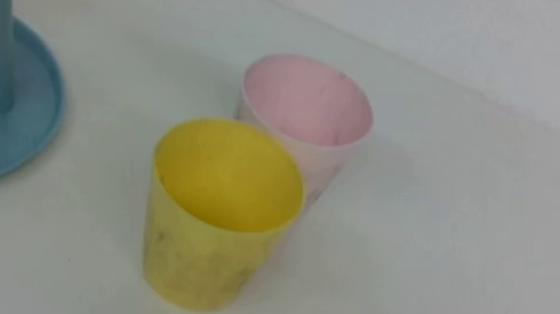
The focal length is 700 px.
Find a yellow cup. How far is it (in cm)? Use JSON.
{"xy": [228, 191], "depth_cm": 38.7}
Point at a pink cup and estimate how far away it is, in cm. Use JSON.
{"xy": [297, 98], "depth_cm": 42.8}
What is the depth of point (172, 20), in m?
0.55
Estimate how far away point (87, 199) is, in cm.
41.8
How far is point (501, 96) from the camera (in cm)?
59.1
